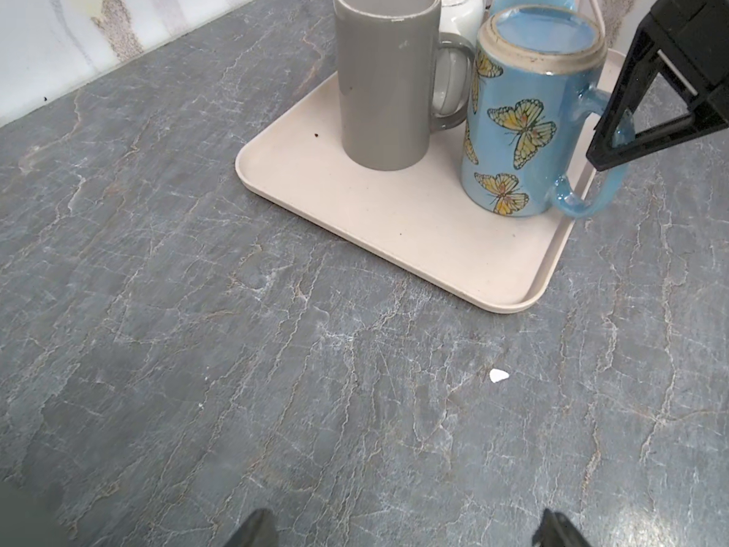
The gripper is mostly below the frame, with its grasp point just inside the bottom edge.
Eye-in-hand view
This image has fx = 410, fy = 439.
Query: Say whether I should move up or down, in my camera's view, to point at the tall grey mug @ x=386, y=76.
Result: Up.
Query: Please estimate how far the beige tray @ x=383, y=228 lies ahead of the gripper tips along its pointing axis. Round it. Spell it out.
Result: Twenty-five centimetres.
Query: What advance is still needed to bring the fingertips level with the tall grey mug @ x=386, y=76? Round it. Spell it out.
Result: Twenty-seven centimetres.
